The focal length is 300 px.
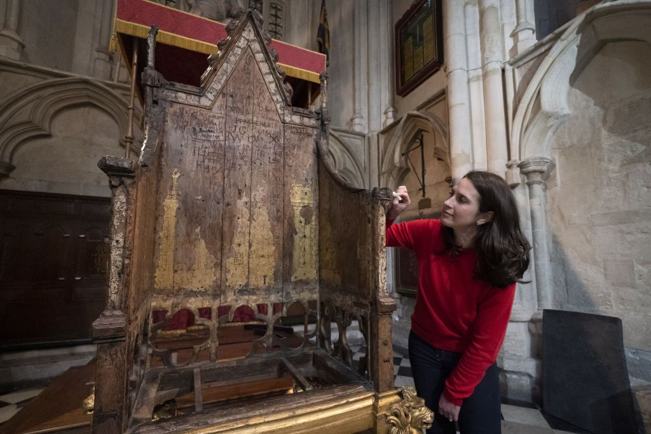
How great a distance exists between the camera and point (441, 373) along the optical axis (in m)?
1.09

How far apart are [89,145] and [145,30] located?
6.43 feet

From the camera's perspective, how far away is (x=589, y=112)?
2385 millimetres

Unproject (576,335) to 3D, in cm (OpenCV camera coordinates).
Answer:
(179, 85, 213)

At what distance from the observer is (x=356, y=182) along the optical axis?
4.55 m

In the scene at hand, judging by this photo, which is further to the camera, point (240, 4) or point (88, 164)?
point (240, 4)

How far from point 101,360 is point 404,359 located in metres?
3.11

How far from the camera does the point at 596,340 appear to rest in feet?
6.66

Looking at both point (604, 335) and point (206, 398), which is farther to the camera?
point (604, 335)

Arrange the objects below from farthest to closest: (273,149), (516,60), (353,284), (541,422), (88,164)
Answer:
(88,164) → (516,60) → (541,422) → (273,149) → (353,284)

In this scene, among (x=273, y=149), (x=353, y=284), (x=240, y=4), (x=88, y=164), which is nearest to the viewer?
(x=353, y=284)

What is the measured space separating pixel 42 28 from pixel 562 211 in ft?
19.8

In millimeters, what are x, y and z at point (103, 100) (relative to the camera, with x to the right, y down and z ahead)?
(-2479, -1309, 3340)

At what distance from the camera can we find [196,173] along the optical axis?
1.53m

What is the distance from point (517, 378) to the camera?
2373mm

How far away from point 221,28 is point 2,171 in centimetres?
263

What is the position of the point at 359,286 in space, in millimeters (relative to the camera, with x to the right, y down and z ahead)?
(152, 312, 1332)

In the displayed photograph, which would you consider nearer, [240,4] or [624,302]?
[624,302]

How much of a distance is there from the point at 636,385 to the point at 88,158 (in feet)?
16.9

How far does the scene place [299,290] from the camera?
1664mm

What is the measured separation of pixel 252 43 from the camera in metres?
1.72

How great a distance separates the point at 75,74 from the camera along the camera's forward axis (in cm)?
319

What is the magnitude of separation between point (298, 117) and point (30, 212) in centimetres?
309
